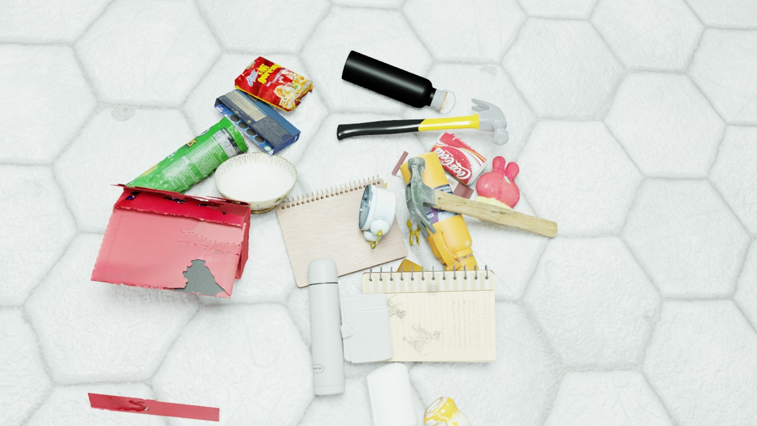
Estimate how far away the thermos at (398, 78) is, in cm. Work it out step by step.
Edge pixels: (344, 63), (454, 105)
True span parallel to the image plane ≈ 23.6 cm
Apparent span = √((454 − 344)² + (105 − 63)²) = 118 px
Focal length ≈ 540 px
Distance from the camera = focal length × true span ÷ apparent span = 540 × 23.6 ÷ 118 = 108.0 cm
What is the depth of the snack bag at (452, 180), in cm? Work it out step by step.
Edge pixels: (398, 160), (468, 198)
True span parallel to the image plane ≈ 15.7 cm
Apparent span = √((468 − 398)² + (198 − 160)²) = 80 px
Distance from the camera = focal length × true span ÷ apparent span = 540 × 15.7 ÷ 80 = 106.0 cm
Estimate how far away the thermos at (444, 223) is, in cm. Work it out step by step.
Edge pixels: (420, 155), (466, 269)
True span parallel to the image plane ≈ 22.6 cm
Apparent span = √((466 − 420)² + (269 − 155)²) = 123 px
Distance from the camera = focal length × true span ÷ apparent span = 540 × 22.6 ÷ 123 = 99.2 cm
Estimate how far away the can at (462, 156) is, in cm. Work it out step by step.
Edge pixels: (436, 140), (480, 175)
True span parallel to the image plane ≈ 10.9 cm
Apparent span = √((480 − 436)² + (175 − 140)²) = 56 px
Distance from the camera = focal length × true span ÷ apparent span = 540 × 10.9 ÷ 56 = 105.1 cm
